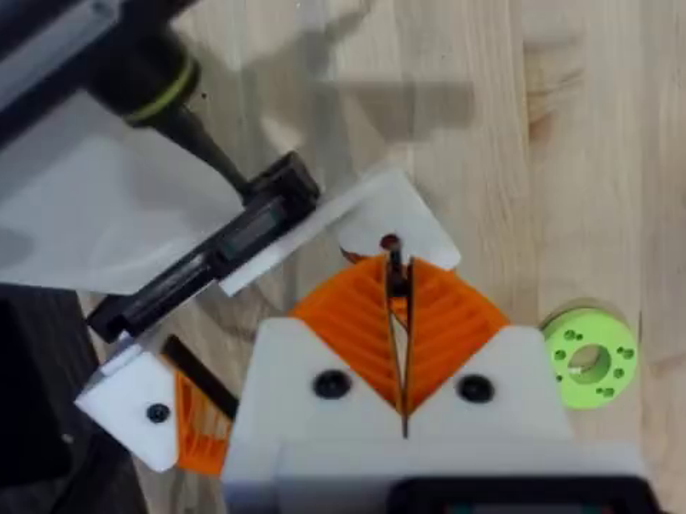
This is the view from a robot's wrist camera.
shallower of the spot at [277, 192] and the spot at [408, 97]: the spot at [277, 192]
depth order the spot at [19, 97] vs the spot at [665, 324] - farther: the spot at [665, 324]
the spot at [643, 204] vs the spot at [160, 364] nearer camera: the spot at [160, 364]
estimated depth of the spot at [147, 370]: 9.5 in
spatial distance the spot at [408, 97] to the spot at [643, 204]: 8.4 in
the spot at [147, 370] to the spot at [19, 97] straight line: 6.9 in
